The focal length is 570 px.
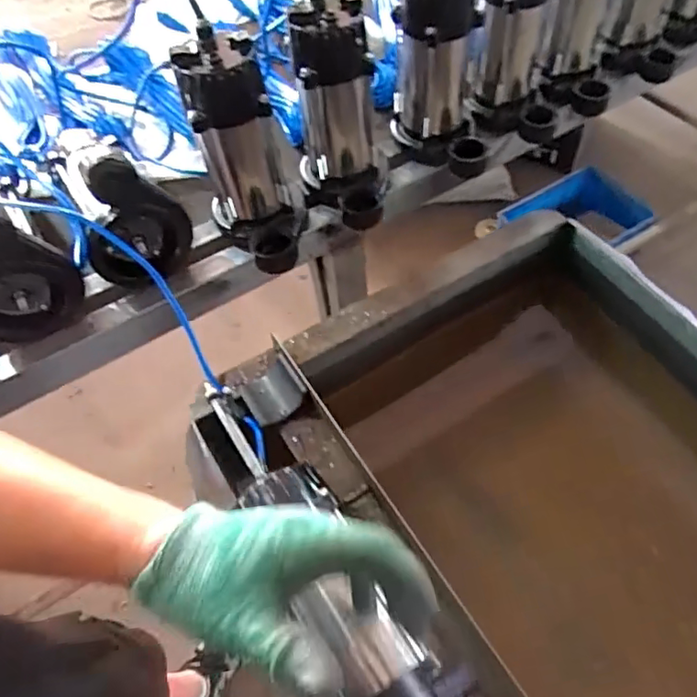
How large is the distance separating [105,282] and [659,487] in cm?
80.4

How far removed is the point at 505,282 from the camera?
0.80m

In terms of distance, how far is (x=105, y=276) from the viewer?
0.73 metres

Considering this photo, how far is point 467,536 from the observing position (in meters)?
0.79

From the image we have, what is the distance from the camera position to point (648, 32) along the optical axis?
94.4 centimetres

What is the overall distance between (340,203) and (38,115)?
20.05 inches

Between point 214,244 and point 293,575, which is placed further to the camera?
point 214,244

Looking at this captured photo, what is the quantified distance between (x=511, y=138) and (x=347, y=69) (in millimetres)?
327

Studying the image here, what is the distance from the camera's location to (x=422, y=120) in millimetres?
833

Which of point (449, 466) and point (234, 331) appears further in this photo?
point (234, 331)

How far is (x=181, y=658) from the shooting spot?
114.3cm

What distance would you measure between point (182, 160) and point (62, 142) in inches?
6.32

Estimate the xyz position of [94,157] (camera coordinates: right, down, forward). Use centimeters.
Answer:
(-27.4, -20.8, 64.2)

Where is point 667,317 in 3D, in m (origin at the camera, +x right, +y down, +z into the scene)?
(0.409, -0.039, 0.700)

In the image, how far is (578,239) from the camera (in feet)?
2.49

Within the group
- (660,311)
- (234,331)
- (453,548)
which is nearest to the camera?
(660,311)

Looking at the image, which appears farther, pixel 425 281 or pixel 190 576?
pixel 425 281

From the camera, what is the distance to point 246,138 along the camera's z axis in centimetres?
77.7

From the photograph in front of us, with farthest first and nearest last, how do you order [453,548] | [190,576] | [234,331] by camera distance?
[234,331], [453,548], [190,576]

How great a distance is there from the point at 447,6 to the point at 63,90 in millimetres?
619

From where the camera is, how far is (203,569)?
299 millimetres

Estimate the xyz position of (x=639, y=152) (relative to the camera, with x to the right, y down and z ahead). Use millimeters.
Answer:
(993, -667, 1869)

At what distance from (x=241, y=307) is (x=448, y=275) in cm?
107.2
